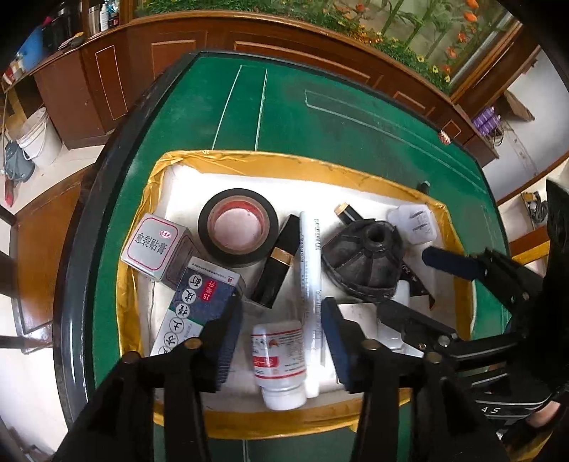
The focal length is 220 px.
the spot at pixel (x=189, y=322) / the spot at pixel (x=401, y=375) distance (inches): 4.3
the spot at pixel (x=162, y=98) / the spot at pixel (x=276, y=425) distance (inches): 13.8
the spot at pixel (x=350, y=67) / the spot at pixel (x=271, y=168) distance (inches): 41.1
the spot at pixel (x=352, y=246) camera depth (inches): 6.3
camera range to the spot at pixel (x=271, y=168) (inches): 6.5
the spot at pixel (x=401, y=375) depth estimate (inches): 2.4
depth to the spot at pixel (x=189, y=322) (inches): 4.4
